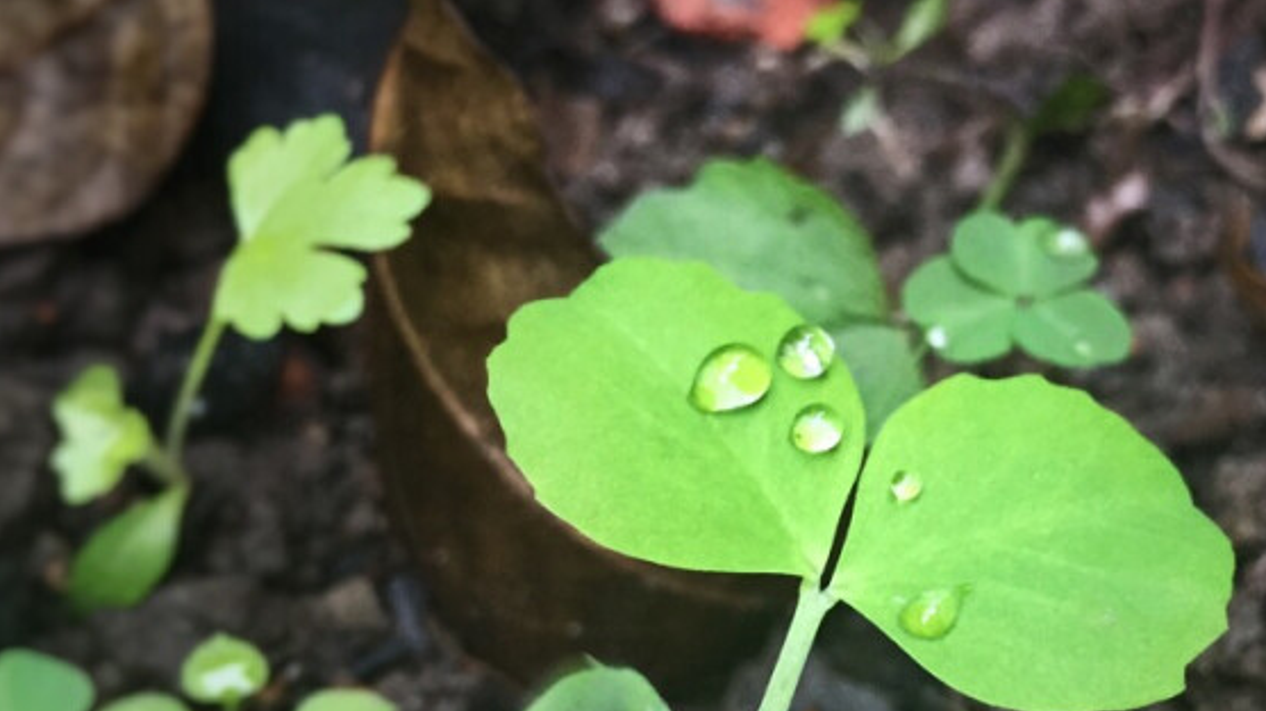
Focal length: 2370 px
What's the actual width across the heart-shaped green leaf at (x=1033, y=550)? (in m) 0.023m
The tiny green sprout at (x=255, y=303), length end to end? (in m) 0.044m
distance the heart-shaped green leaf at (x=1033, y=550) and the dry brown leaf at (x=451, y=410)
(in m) 0.052m
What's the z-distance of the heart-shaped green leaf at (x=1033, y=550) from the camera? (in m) 0.171m
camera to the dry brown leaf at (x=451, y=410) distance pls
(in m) 0.192m
